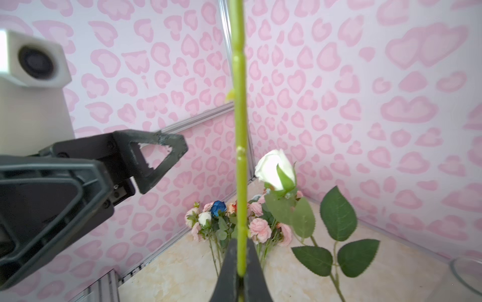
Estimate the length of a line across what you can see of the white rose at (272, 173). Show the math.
Physical span ≈ 4.6 cm
Opposite edges: (261, 181), (290, 163)
Span in the image = √((290 − 261)² + (181 − 163)²) = 34 px
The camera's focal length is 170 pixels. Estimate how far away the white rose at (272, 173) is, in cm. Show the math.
Depth = focal length × physical span / span in the image = 170 × 4.6 / 34 = 23.0 cm
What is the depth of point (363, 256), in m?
0.20
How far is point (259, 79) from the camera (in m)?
0.72
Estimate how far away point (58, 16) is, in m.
0.43
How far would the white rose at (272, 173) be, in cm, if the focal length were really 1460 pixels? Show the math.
Depth = focal length × physical span / span in the image = 1460 × 4.6 / 34 = 197.5 cm
